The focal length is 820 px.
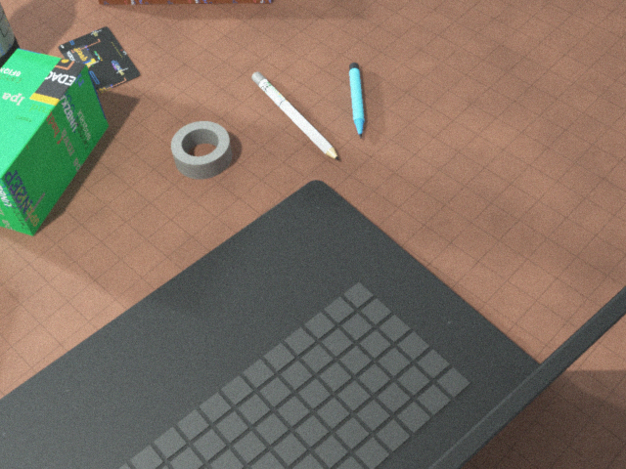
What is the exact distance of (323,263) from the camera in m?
0.63

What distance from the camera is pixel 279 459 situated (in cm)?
53.8

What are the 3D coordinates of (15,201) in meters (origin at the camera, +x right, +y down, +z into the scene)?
(-0.232, -0.025, 0.634)

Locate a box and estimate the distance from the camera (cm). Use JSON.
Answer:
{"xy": [22, 141], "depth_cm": 63.0}

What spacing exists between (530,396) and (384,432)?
9.00 inches

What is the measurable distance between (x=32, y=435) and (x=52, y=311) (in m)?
0.11

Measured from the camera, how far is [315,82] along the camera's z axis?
0.76m

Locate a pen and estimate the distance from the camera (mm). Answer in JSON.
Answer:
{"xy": [356, 97], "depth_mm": 734}

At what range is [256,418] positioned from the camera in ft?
1.82

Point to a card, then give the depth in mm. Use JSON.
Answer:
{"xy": [101, 59], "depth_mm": 793}

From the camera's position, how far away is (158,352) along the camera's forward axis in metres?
0.59

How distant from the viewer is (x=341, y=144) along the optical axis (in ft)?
2.34

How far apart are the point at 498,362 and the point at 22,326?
353 millimetres

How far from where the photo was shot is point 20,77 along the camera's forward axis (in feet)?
2.21

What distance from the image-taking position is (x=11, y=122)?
0.64 metres

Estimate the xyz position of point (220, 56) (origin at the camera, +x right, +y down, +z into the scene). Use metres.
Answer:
(-0.089, -0.171, 0.788)

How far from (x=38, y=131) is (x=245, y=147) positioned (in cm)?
17.5
